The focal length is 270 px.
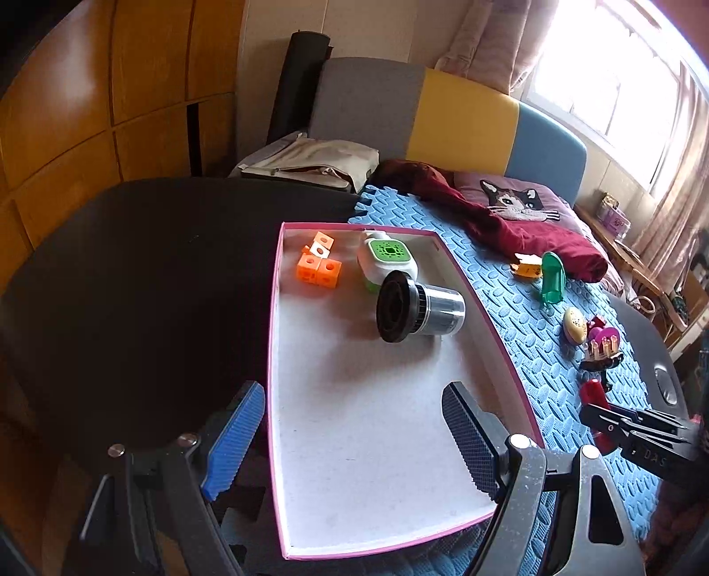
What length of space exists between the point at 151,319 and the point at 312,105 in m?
1.013

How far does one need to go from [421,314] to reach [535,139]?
1027 mm

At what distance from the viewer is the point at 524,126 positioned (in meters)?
0.680

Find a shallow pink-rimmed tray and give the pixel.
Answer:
(272, 355)

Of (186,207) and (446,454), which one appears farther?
(186,207)

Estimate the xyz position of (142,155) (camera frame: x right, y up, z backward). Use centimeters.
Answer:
(-71.0, 52.2, -59.8)

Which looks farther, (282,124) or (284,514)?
(282,124)

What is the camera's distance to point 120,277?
260 mm

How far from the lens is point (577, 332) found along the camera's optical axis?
251 millimetres

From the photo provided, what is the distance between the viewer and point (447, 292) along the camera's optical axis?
0.217 meters

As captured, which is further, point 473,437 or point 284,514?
point 284,514

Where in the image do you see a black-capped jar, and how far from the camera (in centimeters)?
(417, 305), 19.9 centimeters

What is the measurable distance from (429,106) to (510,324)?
0.862 metres

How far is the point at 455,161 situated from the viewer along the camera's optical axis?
827mm

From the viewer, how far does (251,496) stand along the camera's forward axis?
139 millimetres

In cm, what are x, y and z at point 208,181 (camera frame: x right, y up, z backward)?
(-29.7, 26.3, -46.0)

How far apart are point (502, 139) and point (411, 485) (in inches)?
41.98

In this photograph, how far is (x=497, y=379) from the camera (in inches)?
8.08

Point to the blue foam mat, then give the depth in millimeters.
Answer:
(523, 310), 297 millimeters

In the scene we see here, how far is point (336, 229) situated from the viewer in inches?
11.55
